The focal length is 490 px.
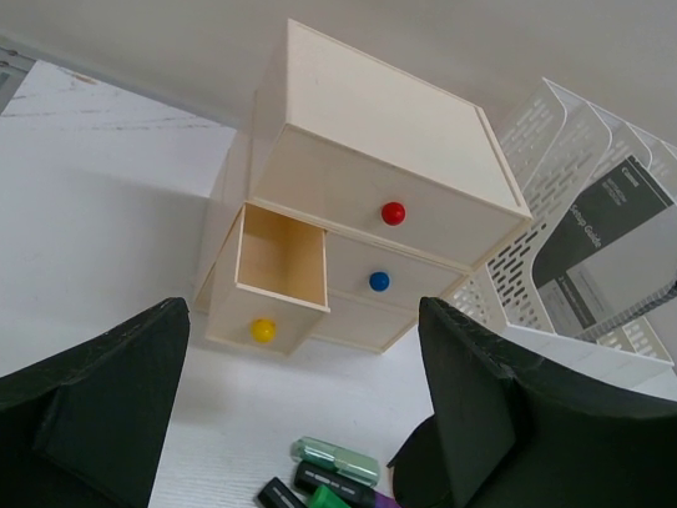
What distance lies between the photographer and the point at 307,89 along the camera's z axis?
373 mm

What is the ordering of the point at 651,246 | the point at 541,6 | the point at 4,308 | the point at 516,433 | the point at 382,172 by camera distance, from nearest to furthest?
the point at 516,433
the point at 382,172
the point at 4,308
the point at 651,246
the point at 541,6

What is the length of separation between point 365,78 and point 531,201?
0.37 meters

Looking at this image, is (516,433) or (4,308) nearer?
(516,433)

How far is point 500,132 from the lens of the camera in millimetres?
661

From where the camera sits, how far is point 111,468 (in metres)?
0.09

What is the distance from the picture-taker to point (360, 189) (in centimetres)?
38.0

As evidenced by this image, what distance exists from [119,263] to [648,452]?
0.49 meters

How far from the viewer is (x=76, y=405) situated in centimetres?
8.1

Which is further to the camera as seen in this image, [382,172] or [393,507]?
[393,507]

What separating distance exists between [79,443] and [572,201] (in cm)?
65.7

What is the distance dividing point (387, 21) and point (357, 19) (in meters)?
0.04

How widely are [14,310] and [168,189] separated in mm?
223

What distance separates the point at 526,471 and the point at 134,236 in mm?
497

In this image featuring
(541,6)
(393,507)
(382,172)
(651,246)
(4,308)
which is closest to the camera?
(382,172)

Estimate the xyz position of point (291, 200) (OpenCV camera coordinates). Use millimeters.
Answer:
(-38, -42, 384)

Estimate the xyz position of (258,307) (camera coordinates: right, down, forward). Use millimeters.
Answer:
(-57, 38, 349)

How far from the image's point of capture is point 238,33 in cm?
63.1

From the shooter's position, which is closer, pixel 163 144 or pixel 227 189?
pixel 227 189

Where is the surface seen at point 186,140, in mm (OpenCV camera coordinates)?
(-202, -151, 639)

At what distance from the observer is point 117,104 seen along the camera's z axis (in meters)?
0.62

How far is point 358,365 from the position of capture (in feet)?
1.78

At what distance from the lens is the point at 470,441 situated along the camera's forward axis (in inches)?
3.92
